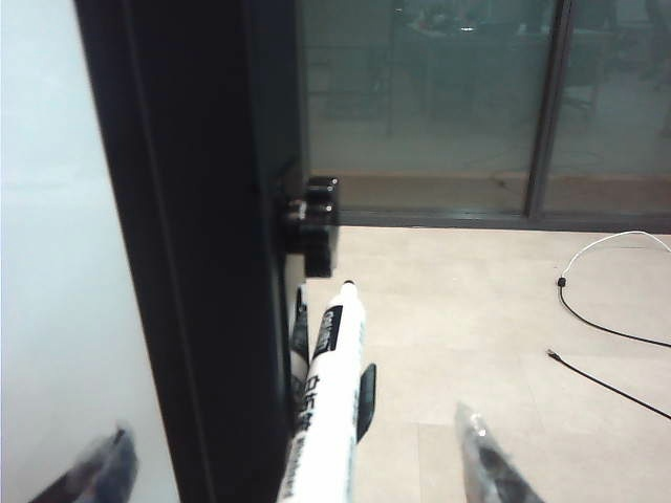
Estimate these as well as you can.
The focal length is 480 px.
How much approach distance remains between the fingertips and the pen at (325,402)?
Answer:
Roughly 1.9 centimetres.
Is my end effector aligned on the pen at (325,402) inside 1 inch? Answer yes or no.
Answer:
Yes.
